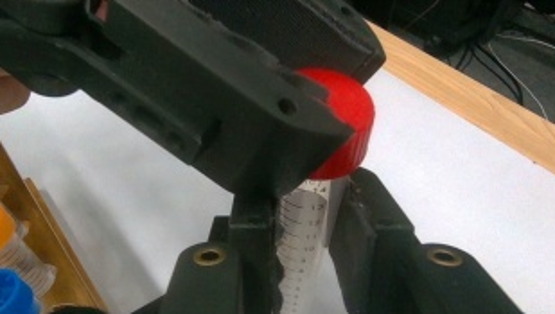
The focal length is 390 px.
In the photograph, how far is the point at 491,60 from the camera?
5.378ft

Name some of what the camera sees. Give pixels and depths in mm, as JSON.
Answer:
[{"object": "blue-capped tube", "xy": [0, 302], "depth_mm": 117}, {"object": "plastic tube", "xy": [302, 237], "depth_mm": 113}]

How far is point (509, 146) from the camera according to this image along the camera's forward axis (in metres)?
0.387

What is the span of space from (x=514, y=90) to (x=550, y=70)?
0.249 m

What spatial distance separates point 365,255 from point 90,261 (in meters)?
0.225

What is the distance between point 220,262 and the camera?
0.270ft

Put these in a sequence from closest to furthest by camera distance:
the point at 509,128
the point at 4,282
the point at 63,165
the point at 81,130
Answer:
the point at 4,282 < the point at 63,165 < the point at 81,130 < the point at 509,128

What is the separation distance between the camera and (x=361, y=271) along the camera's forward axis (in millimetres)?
94

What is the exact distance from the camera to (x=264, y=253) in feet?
0.293

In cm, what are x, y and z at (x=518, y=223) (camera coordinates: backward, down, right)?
(-29.8, 5.1, 18.2)

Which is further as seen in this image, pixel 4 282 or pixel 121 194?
pixel 121 194

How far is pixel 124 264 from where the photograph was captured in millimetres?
256

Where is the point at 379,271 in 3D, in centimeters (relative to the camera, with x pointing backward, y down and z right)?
(-9.3, 2.7, 2.4)

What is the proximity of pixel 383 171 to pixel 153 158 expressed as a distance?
0.191m

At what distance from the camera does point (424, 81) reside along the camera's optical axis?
45.0 centimetres

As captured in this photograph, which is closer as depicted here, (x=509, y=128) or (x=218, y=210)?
(x=218, y=210)

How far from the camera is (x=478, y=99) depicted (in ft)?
1.424

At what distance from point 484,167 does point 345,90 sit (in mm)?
309
